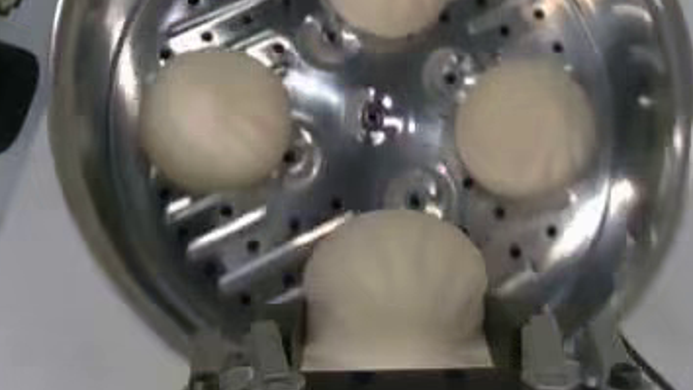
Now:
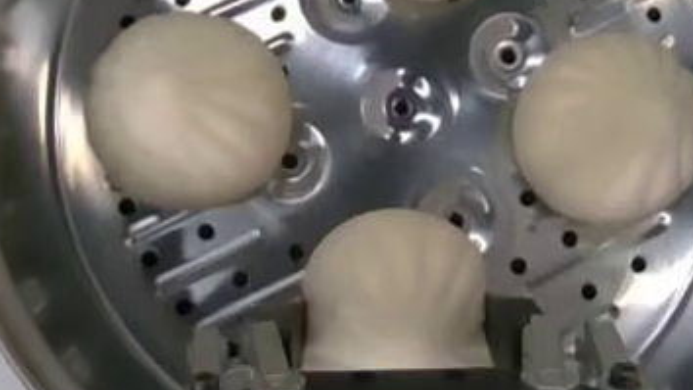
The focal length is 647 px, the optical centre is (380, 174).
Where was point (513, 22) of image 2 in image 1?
[453, 54]
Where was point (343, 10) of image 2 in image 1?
[327, 46]
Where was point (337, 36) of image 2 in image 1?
[323, 64]
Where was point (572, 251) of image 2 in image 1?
[501, 222]
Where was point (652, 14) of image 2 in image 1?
[557, 46]
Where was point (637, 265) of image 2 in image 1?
[550, 232]
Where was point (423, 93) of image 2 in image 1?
[388, 104]
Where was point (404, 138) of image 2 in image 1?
[374, 138]
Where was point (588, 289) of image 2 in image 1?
[514, 250]
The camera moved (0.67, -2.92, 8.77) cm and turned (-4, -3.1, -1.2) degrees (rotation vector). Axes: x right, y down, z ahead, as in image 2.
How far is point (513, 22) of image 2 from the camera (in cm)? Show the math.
Match in image 1: (453, 54)
Lens distortion: small
With the camera's turn undone = (453, 54) rotated by (4, 3.1, 1.2) degrees = (493, 7)
Parallax in x = 493 - 513 = -20 px
Pixels from centre = 493 - 380 = 113 px
Depth = (focal length · move right - pixels from centre · move ahead) / parallax = (647 · 0.67 - 113 · 8.77) / (-20) = (433.49 - 991.01) / (-20) = -557.52 / (-20) = 27.9 cm
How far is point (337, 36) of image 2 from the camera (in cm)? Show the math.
Match in image 1: (323, 64)
Lens distortion: small
With the camera's turn undone = (323, 64) rotated by (4, 3.1, 1.2) degrees = (360, 16)
Parallax in x = 360 - 337 = 23 px
Pixels from centre = 360 - 380 = -20 px
Depth = (focal length · move right - pixels from centre · move ahead) / parallax = (647 · 0.67 - (-20) · 8.77) / 23 = (433.49 - (-175.4)) / 23 = 608.89 / 23 = 26.5 cm
